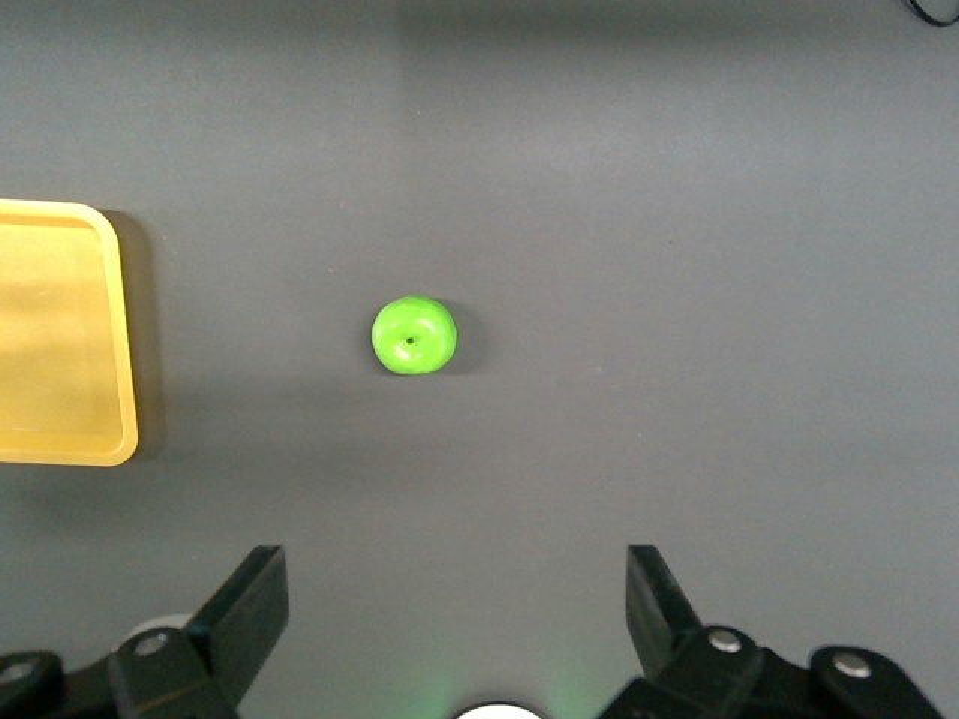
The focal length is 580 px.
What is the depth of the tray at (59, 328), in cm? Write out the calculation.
True span ≈ 26.9 cm
Edge pixels: (70, 204), (70, 465)
Span in the image = 465 - 204 = 261 px
Depth = focal length × true span / span in the image = 580 × 26.9 / 261 = 59.8 cm
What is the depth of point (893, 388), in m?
0.612
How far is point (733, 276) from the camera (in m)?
0.582
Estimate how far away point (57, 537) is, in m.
0.654
